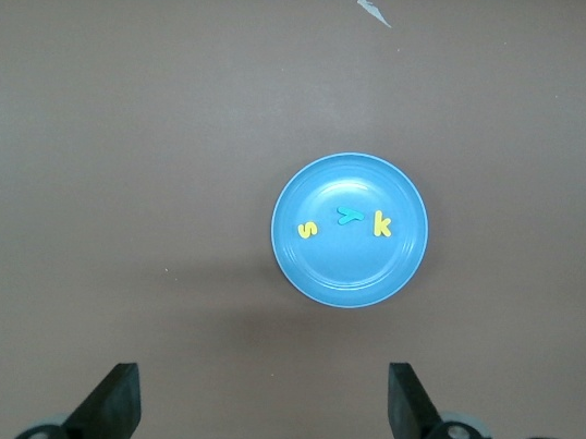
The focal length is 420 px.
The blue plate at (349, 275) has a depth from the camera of 22 in.
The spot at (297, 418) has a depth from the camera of 23 in.
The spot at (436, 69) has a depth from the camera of 21 in.
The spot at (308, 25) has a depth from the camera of 21 in.
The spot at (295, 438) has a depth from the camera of 23 in.
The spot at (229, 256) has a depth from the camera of 22 in.
